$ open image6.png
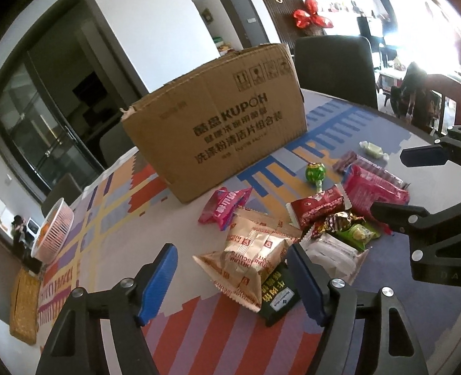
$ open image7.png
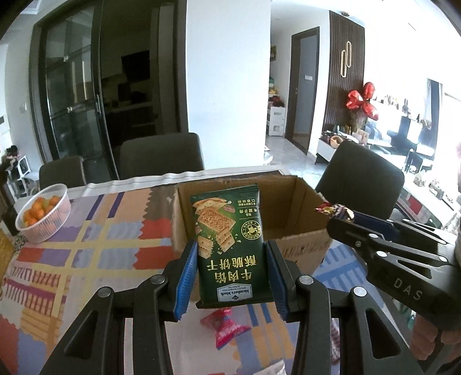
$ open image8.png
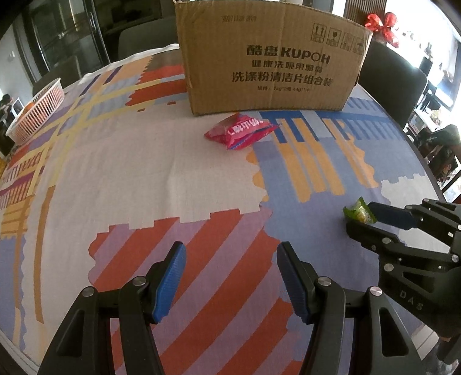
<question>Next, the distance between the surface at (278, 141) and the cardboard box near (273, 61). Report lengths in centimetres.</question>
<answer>~9.6 centimetres</answer>
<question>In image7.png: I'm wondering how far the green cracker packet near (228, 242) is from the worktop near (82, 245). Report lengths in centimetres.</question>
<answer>~46.7 centimetres</answer>
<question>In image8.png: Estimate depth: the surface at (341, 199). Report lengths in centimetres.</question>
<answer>~16.4 centimetres</answer>
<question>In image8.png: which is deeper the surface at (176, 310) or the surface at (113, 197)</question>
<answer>The surface at (113, 197)</answer>
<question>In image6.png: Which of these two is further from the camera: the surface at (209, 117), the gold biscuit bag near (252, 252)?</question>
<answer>The surface at (209, 117)</answer>
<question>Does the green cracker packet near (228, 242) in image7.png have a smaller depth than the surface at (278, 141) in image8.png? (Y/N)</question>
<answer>Y</answer>
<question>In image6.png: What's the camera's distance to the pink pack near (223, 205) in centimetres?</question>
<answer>~19.0 centimetres</answer>
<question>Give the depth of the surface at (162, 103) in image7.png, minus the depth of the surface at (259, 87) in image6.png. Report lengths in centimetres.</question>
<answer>116.2 centimetres</answer>
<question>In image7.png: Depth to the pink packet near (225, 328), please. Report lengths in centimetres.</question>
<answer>~20.8 centimetres</answer>
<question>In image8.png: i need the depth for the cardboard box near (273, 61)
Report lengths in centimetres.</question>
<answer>~17.0 centimetres</answer>
